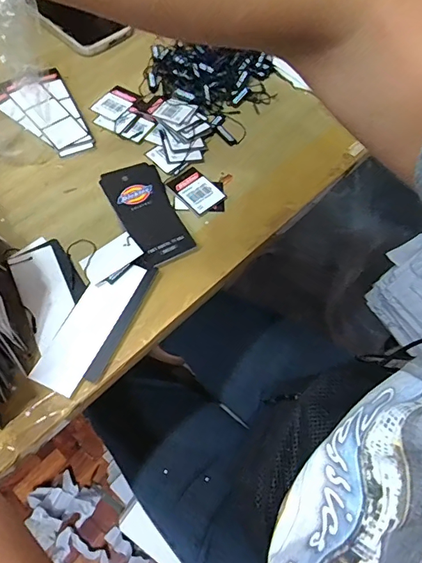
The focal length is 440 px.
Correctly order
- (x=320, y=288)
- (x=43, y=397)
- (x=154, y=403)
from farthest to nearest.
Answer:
(x=320, y=288) → (x=154, y=403) → (x=43, y=397)

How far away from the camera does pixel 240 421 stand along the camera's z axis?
60.1 cm

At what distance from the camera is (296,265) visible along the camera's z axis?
1.037m

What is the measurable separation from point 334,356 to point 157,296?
11.46 inches

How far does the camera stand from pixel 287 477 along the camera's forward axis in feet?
1.343

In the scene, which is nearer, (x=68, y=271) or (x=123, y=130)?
(x=68, y=271)

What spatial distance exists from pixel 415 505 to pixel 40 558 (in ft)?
0.661

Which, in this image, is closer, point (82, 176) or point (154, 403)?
point (82, 176)

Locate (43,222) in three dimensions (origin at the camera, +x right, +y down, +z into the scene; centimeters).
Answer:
(-15.7, -5.5, 41.1)

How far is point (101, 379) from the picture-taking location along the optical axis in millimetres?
347

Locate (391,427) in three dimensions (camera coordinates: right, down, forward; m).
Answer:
(0.095, 0.077, 0.231)

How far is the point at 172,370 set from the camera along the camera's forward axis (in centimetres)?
73.7

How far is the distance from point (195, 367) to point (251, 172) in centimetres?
29.4

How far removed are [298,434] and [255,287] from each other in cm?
68.9

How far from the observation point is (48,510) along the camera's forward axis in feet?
3.314

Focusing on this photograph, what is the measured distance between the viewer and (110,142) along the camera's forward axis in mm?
458

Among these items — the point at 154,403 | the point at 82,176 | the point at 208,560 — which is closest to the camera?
the point at 82,176

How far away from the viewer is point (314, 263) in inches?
39.86

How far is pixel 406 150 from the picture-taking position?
179 millimetres

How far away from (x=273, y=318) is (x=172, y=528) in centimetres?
28.6

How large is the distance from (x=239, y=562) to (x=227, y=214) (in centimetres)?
36.3

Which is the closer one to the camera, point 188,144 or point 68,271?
point 68,271

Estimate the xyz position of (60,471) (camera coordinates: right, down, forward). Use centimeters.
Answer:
(-36.9, 46.4, 107.6)
